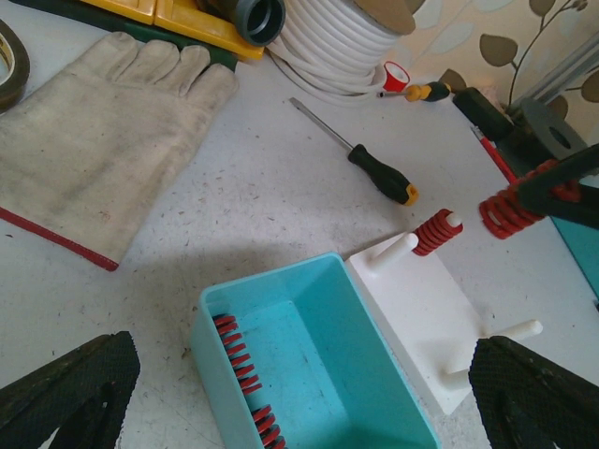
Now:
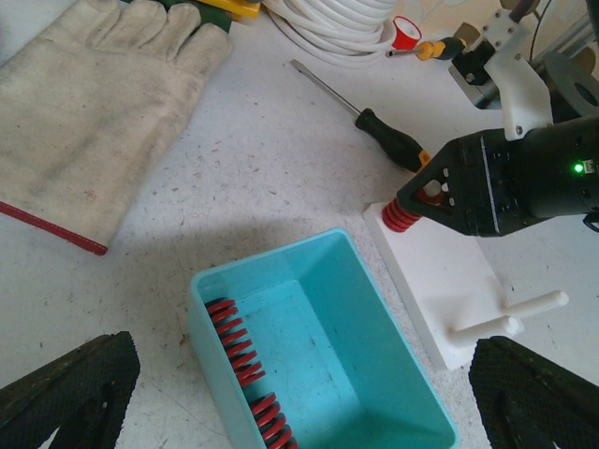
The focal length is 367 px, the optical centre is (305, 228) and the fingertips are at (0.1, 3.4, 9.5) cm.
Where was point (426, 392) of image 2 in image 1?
[412, 407]
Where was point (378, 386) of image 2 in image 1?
[366, 402]
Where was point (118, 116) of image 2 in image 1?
[133, 144]
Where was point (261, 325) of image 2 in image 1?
[258, 341]
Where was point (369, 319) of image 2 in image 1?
[359, 338]
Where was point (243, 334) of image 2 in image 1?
[242, 348]
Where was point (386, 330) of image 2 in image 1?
[374, 348]
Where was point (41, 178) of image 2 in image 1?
[61, 198]
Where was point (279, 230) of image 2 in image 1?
[276, 254]
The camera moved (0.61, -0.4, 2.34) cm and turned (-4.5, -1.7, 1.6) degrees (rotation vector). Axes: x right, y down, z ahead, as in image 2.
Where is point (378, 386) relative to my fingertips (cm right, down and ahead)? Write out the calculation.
Match in image 1: (366, 402)
Lens distortion: small
Without the rotation = (366, 402) rotated by (4.5, 1.7, -1.6) degrees = (379, 367)
Shift in y = 367 - 386 = -19 px
Pixels from centre = 367 - 228 = 139 px
Depth = (focal length * move down - pixels from centre * move ahead) / shift = (367 * (-0.4) - 139 * 2.34) / (-19) = (-146.8 - 325.26) / (-19) = -472.06 / (-19) = 24.8 cm
Right of the camera = (x - centre x) * depth / focal length = (378 - 305) * 24.8 / 367 = 4.9 cm
Down from the camera = (y - centre y) * depth / focal length = (386 - 228) * 24.8 / 367 = 10.7 cm
Offset = (right, down, depth) - fingertips = (4.9, 10.7, 24.8) - (0.1, 3.4, 9.5) = (4.8, 7.3, 15.3) cm
Would the fingertips close on that exact spot? no
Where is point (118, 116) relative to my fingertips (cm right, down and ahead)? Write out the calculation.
Match in image 1: (133, 144)
Lens distortion: small
Without the rotation = (133, 144) rotated by (4.5, 1.7, -1.6) degrees = (140, 119)
Shift in x = 140 - 118 = 22 px
Pixels from centre = 140 - 305 = -165 px
Depth = (focal length * move right - pixels from centre * move ahead) / shift = (367 * 0.61 - (-165) * 2.34) / 22 = (223.87 - (-386.1)) / 22 = 609.97 / 22 = 27.7 cm
Right of the camera ~ -14.3 cm
Down from the camera ~ -8.6 cm
Offset = (right, down, depth) - fingertips = (-14.3, -8.6, 27.7) - (0.1, 3.4, 9.5) = (-14.4, -12.0, 18.2) cm
Would the fingertips close on that exact spot? no
